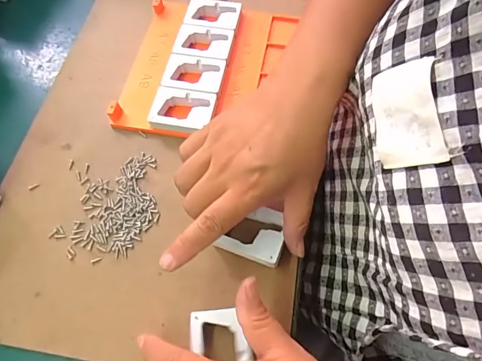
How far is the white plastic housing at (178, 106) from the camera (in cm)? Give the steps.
Edge pixels: (151, 105), (212, 115)
True span ~ 5.9 cm
Span in pixels = sqrt((212 - 151)**2 + (115 - 105)**2) = 62 px
Focal length ~ 370 px
Depth = focal length * true span / span in pixels = 370 * 5.9 / 62 = 35.2 cm
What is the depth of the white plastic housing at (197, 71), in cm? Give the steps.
Edge pixels: (164, 69), (223, 77)
True span ~ 5.9 cm
Span in pixels = sqrt((223 - 164)**2 + (77 - 69)**2) = 60 px
Depth = focal length * true span / span in pixels = 370 * 5.9 / 60 = 36.4 cm
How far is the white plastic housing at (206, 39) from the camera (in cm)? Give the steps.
Edge pixels: (175, 38), (231, 45)
True span ~ 6.0 cm
Span in pixels = sqrt((231 - 175)**2 + (45 - 38)**2) = 56 px
Depth = focal length * true span / span in pixels = 370 * 6.0 / 56 = 39.6 cm
